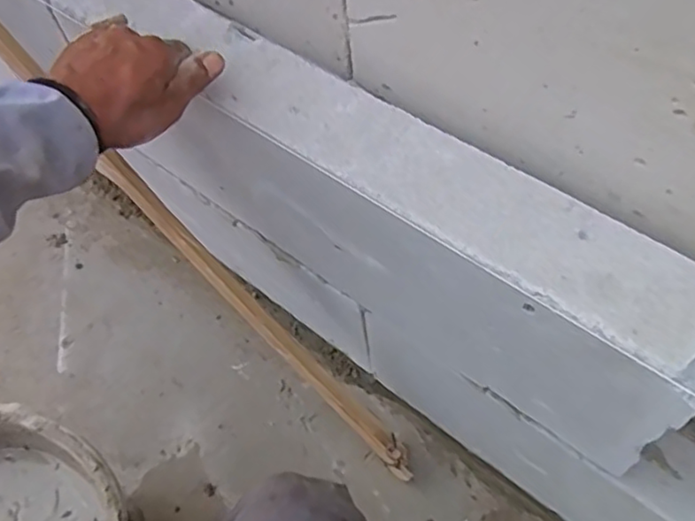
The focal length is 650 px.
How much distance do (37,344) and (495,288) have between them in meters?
0.707

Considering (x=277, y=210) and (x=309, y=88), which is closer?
(x=309, y=88)

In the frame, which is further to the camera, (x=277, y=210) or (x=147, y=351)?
(x=147, y=351)

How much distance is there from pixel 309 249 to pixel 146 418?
1.180ft

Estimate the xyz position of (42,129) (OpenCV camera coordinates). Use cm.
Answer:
(-17.0, -7.3, 35.3)

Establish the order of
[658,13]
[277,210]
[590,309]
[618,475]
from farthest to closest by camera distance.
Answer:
[277,210]
[618,475]
[590,309]
[658,13]

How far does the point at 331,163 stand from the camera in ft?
1.479

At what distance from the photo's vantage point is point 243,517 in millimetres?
506

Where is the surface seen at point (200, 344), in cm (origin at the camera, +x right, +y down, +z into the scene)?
(-19.3, 11.0, 85.2)

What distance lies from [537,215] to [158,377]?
1.946 ft

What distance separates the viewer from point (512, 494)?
2.424 ft

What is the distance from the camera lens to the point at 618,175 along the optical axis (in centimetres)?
41.4

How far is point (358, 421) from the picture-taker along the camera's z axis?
69.7cm

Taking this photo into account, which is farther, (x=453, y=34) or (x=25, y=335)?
(x=25, y=335)

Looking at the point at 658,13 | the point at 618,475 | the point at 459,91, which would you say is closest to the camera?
the point at 658,13

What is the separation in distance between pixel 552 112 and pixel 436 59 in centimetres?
8.8

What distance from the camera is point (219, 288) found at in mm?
588

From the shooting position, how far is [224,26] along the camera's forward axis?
1.755 ft

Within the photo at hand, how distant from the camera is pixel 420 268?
0.476 meters

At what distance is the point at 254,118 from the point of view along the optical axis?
476mm

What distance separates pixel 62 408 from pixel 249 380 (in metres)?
0.240

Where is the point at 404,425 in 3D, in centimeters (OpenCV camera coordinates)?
(6.7, 19.5, 78.4)

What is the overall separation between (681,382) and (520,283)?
0.328 feet
